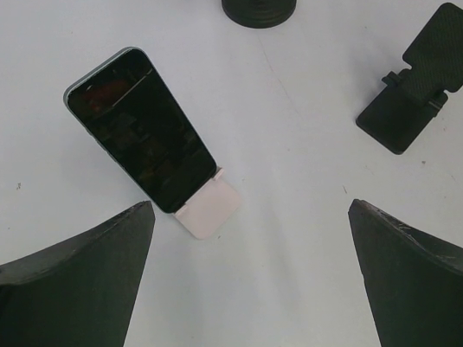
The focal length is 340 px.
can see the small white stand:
True.
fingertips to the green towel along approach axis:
No green towel in view.
